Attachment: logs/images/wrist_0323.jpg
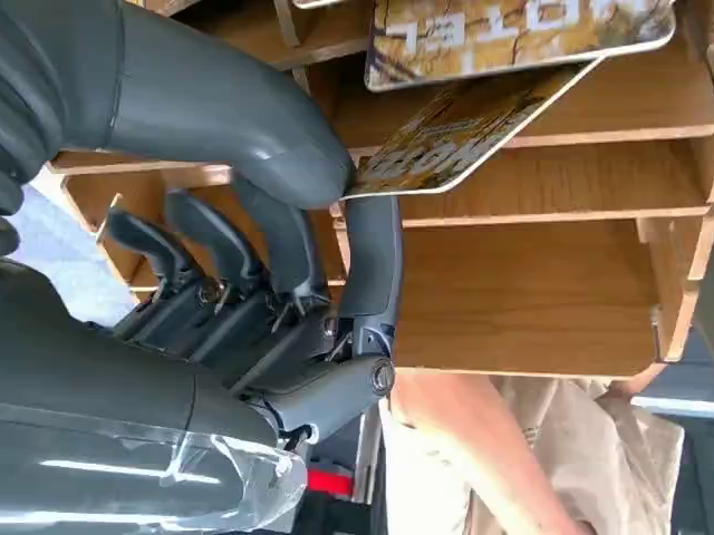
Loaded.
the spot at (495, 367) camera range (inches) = 7
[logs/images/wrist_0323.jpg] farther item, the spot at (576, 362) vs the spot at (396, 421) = spot at (396, 421)
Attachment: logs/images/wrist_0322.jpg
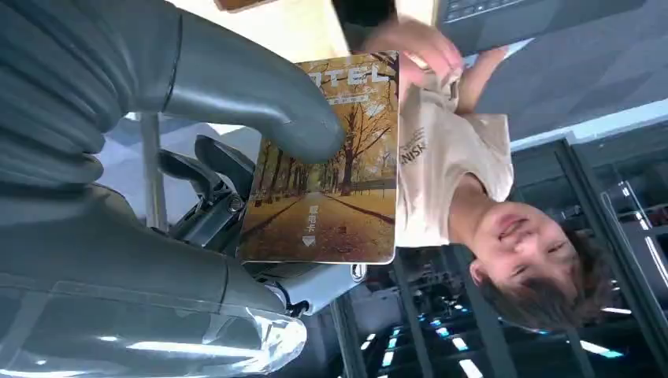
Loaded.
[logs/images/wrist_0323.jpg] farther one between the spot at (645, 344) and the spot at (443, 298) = spot at (443, 298)
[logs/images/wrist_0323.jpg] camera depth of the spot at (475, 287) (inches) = 7
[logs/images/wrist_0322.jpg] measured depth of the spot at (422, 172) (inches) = 29
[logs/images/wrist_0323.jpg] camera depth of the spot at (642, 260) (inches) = 7
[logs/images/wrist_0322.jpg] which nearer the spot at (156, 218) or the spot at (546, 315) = spot at (546, 315)
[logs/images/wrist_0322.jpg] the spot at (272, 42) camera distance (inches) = 19
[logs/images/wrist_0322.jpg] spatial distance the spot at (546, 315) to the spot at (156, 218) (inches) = 54
